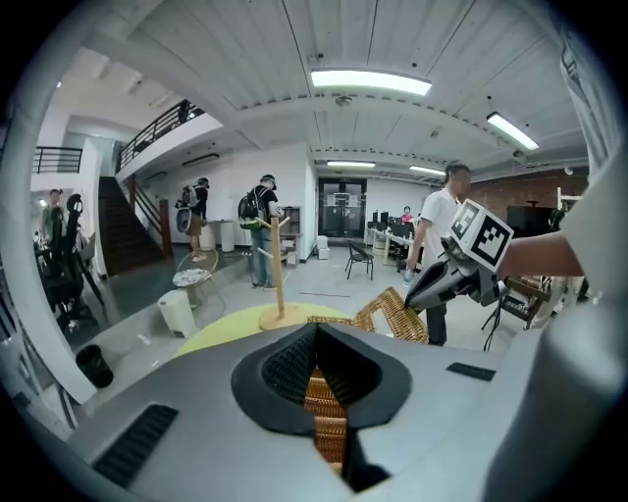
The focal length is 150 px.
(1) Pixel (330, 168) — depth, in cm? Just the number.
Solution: 433.2
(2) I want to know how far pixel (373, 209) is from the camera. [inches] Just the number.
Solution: 190.4
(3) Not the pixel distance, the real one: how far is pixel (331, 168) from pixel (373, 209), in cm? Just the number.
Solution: 198.8
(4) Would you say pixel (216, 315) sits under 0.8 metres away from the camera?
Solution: No
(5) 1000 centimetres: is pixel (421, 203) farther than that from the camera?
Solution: No
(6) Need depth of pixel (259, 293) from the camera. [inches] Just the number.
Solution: 80.0
